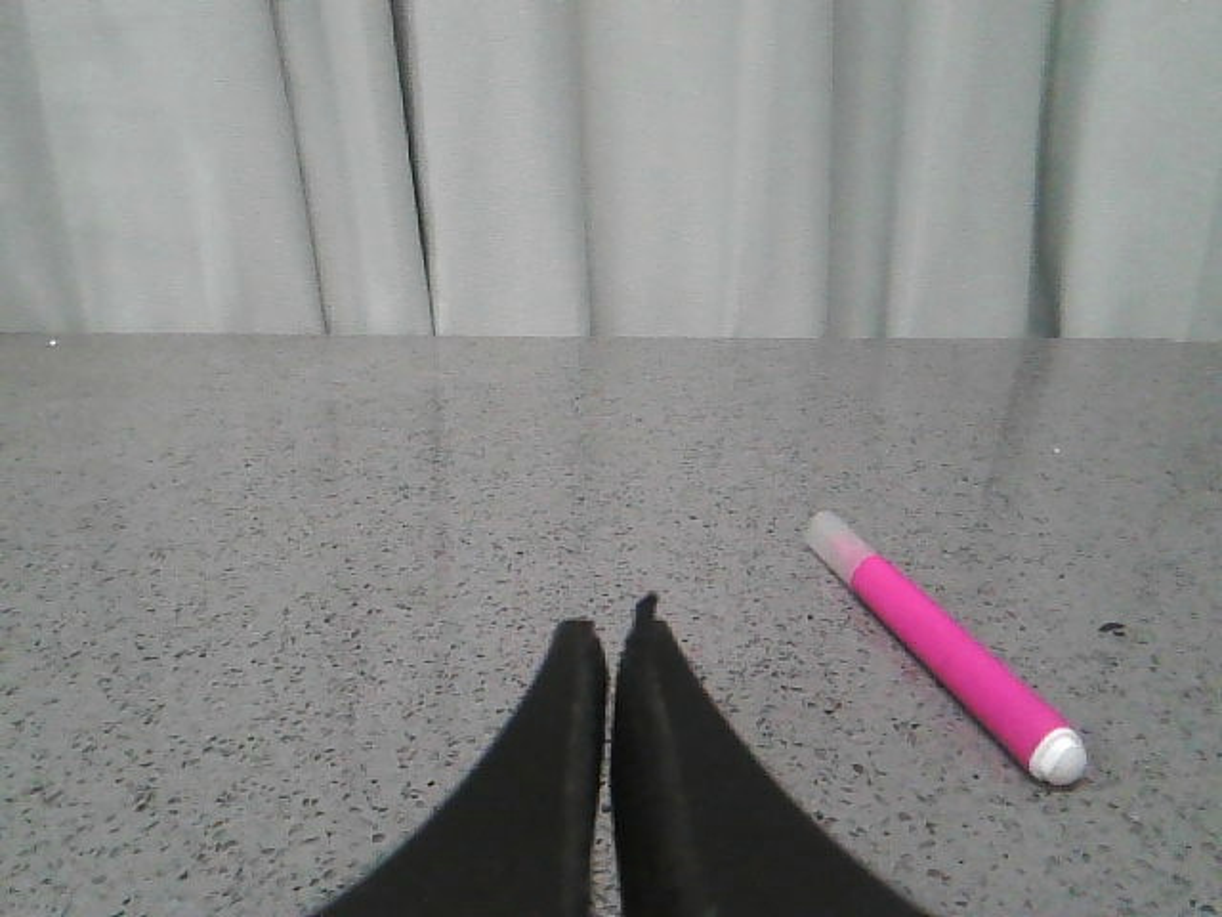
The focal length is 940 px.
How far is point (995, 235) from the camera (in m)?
0.606
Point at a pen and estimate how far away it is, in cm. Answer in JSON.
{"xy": [1028, 726], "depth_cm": 23.9}
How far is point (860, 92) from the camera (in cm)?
59.2
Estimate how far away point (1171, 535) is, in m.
0.363
